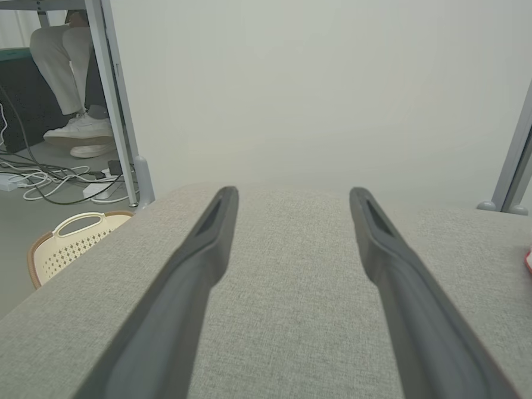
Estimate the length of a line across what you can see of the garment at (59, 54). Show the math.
True size ≈ 39.9 cm
Edge pixels: (56, 97), (62, 25)
Size in the image = √((62 - 56)² + (97 - 25)²) = 72 px
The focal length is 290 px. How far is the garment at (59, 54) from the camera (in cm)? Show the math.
Depth = focal length · true size / size in the image = 290 · 39.9 / 72 = 160.7 cm
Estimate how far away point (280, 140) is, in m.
0.747
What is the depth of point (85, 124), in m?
1.395
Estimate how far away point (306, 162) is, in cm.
75.6
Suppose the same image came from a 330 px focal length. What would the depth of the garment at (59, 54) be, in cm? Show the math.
Depth = focal length · true size / size in the image = 330 · 39.9 / 72 = 182.9 cm
